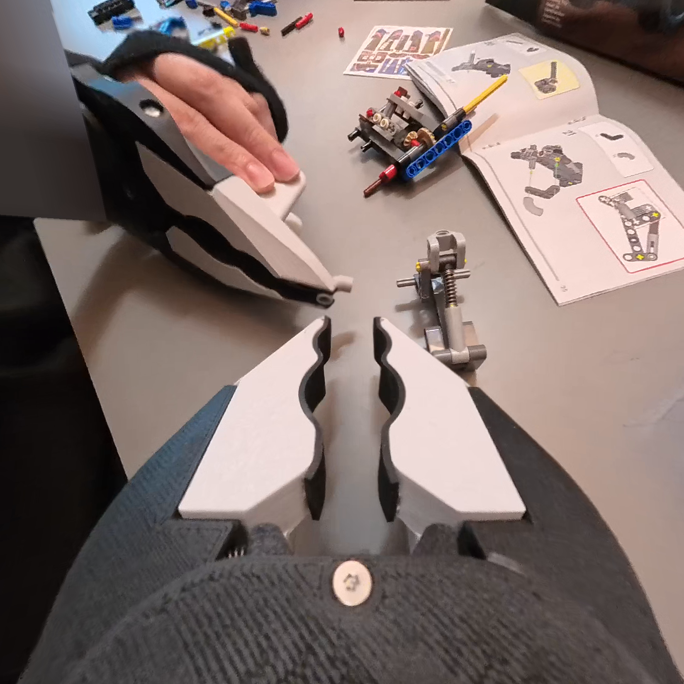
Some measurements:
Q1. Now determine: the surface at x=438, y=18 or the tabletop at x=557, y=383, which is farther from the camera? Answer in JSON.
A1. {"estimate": "surface at x=438, y=18"}

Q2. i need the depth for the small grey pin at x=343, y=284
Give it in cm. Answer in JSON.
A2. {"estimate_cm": 16.4}

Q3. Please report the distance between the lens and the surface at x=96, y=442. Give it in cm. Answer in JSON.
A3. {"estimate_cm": 20.0}

